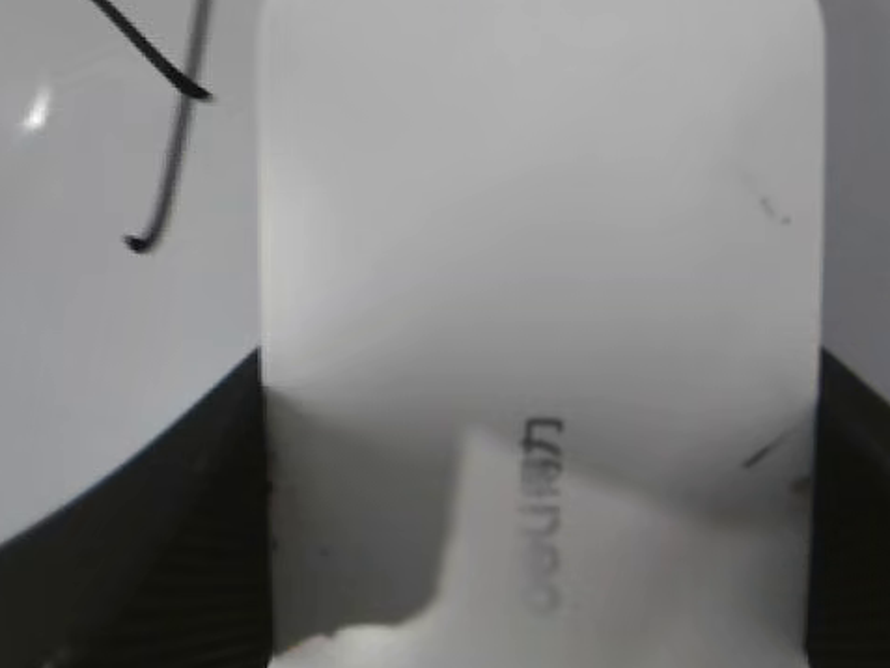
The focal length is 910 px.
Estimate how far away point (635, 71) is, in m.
0.10
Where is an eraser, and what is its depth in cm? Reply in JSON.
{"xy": [542, 208], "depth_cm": 9.7}
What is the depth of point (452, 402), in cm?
9.9
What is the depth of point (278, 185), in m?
0.10
